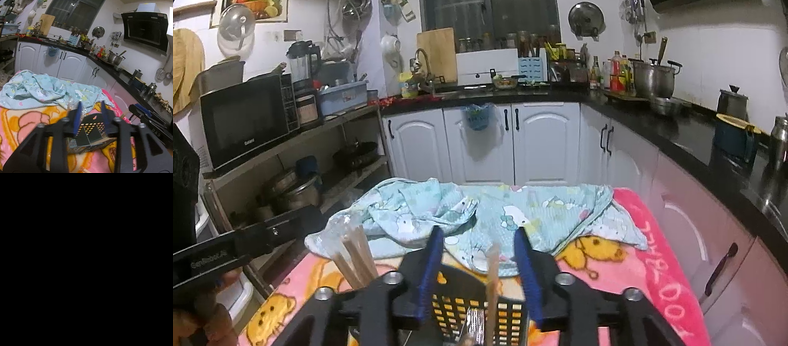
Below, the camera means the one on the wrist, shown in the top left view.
[request] From the camera's point of view, is point (x=76, y=79) or the crumpled light-blue cloth @ (x=40, y=90) farther away?
[reply] Point (x=76, y=79).
[request] From where the camera stands, is point (x=65, y=115) or point (x=103, y=49) closer?
[reply] Point (x=65, y=115).
[request] Can you tell how far point (x=45, y=80) is from the camera? No need to be exact. Spell it out.
[reply] Four hundred fifty millimetres.
[request] What's the camera depth reading for point (x=83, y=44)? No need to be exact. Spell it out.
[reply] One thousand six hundred forty-nine millimetres.
